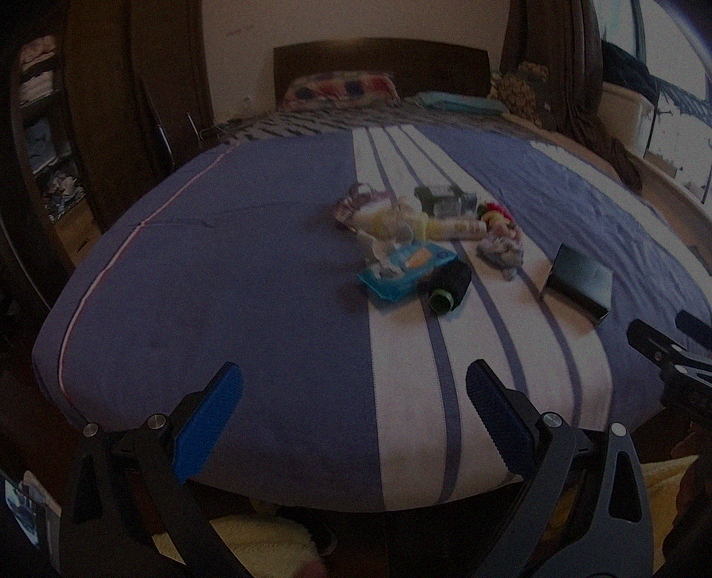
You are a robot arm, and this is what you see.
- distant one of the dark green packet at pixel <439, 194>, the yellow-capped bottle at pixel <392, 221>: dark green packet
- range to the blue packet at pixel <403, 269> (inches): 9.0
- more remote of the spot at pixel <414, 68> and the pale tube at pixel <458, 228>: spot at pixel <414, 68>
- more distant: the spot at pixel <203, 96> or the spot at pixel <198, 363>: spot at pixel <203, 96>
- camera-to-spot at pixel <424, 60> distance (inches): 51.3
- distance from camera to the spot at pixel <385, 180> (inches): 16.7
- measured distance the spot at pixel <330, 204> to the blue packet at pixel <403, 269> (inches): 7.1
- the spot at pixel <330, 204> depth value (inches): 14.2
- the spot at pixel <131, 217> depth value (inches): 15.7
